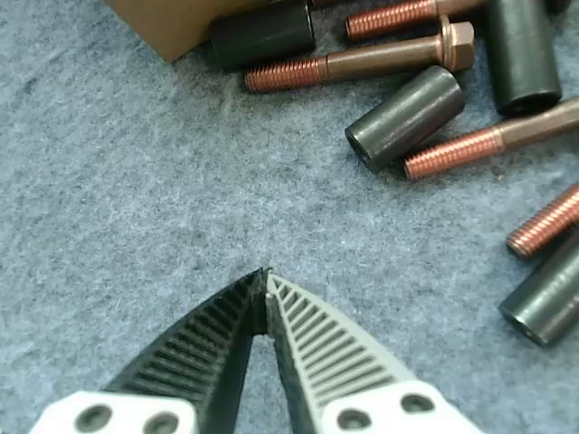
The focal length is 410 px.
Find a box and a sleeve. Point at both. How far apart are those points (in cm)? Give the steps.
Box: pixel (163, 23), depth ~ 13.7 cm
Sleeve: pixel (406, 117), depth ~ 12.3 cm
Offset across the image ~ 8.5 cm
Depth offset = 13.7 - 12.3 = 1.4 cm
Straight-line distance = sqrt(offset across the image**2 + depth offset**2) = sqrt(8.5**2 + 1.4**2) = 8.6 cm
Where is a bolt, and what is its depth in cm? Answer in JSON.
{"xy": [362, 62], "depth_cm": 13.4}
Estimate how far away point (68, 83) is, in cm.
16.6
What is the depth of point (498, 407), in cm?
12.4
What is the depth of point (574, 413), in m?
0.119
